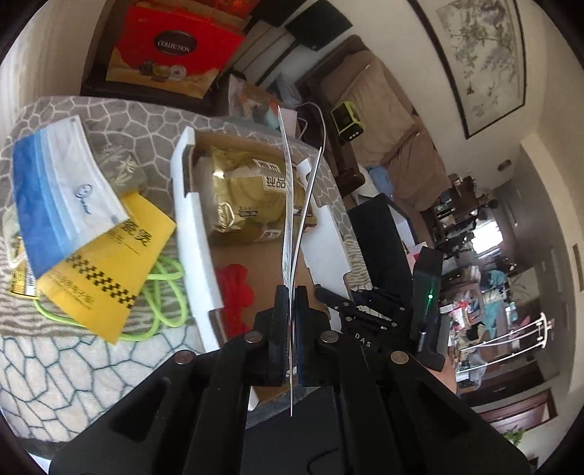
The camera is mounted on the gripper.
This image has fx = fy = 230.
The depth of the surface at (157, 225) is 17.5 cm.
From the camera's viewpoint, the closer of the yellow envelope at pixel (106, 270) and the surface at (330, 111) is the yellow envelope at pixel (106, 270).
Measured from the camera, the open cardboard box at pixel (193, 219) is 16.0 cm away.
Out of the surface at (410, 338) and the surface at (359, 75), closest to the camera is the surface at (410, 338).
